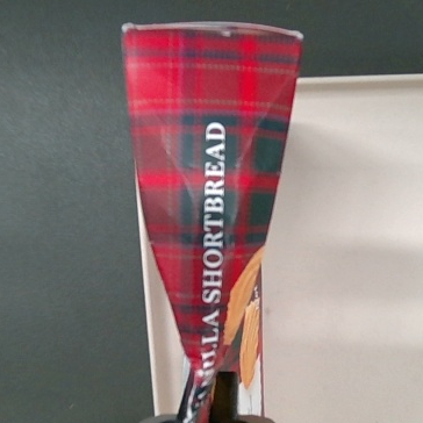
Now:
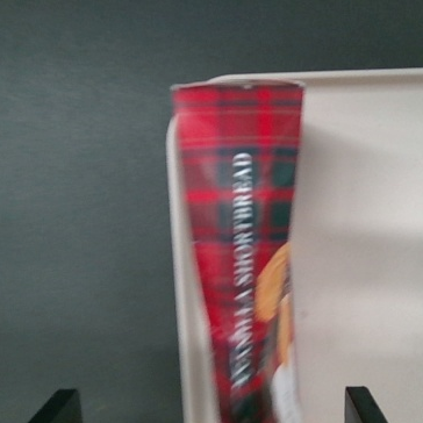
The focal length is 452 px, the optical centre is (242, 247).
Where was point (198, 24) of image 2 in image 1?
hidden
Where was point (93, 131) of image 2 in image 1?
[62, 136]
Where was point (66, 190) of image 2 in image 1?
[36, 192]
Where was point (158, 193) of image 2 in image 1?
[125, 195]
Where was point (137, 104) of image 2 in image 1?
[104, 109]
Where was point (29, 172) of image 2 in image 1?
out of view
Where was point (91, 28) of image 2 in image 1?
[59, 37]
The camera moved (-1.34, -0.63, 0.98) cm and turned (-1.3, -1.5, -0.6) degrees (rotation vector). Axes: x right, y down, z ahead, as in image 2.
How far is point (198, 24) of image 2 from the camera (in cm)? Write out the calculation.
Same point in image 1: hidden, so can't triangulate
Depth: about 23.3 cm
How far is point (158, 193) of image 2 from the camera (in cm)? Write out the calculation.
Same point in image 1: (125, 195)
Lens distortion: small
Without the rotation = (125, 195) rotated by (1.3, 1.5, 0.6) degrees = (138, 184)
Disparity in x = 138 - 158 = -20 px
Pixels from centre = 138 - 242 = -104 px
Depth = (focal length * move right - pixels from centre * move ahead) / disparity = (452 * (-1.34) - (-104) * 0.98) / (-20) = (-605.68 - (-101.92)) / (-20) = -503.76 / (-20) = 25.2 cm
